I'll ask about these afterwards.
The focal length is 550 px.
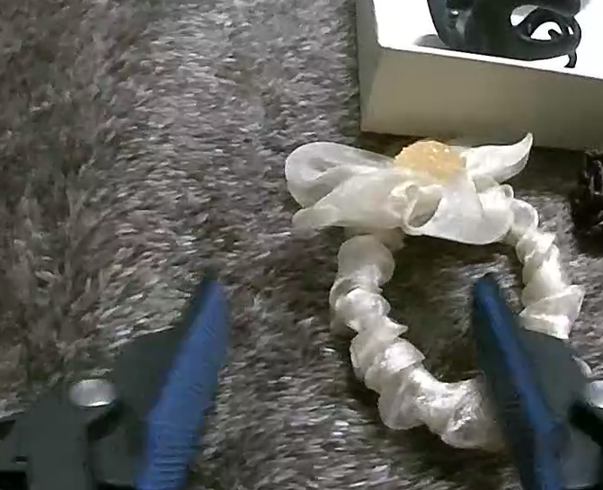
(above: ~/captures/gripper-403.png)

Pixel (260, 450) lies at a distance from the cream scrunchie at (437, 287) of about 5.9 cm.
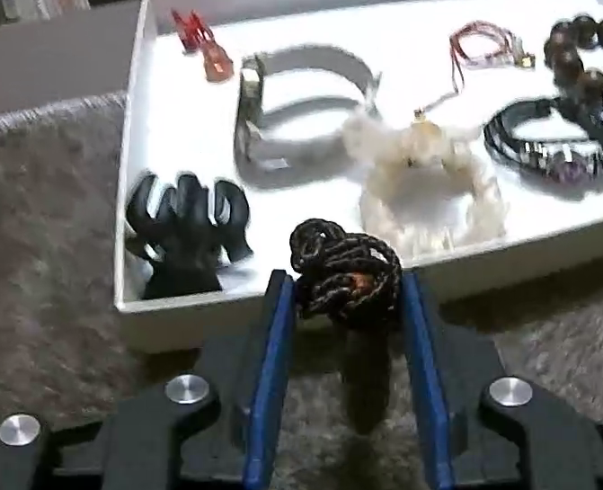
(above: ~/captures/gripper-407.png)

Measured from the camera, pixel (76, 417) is 18.7 cm away.
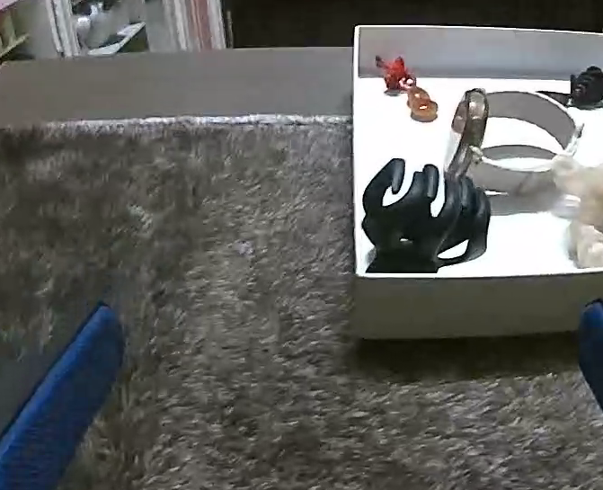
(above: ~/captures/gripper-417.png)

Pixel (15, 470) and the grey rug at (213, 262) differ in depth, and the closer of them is pixel (15, 470).
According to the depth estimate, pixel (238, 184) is 27.8 cm from the camera.
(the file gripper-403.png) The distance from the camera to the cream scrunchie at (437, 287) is 13.6 cm.
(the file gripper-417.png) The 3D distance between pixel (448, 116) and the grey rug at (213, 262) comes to 17.3 cm.
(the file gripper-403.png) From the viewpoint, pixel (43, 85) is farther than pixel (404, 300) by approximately 2.8 cm.
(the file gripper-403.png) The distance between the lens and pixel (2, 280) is 12.7 cm.
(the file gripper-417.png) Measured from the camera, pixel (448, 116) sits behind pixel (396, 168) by 12.2 cm.
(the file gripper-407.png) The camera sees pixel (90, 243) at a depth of 23.6 cm.
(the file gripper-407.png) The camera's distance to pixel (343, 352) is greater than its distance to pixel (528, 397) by 12.1 cm.
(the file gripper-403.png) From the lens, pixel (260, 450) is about 11.3 cm away.
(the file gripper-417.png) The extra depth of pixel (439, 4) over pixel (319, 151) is 135.2 cm.
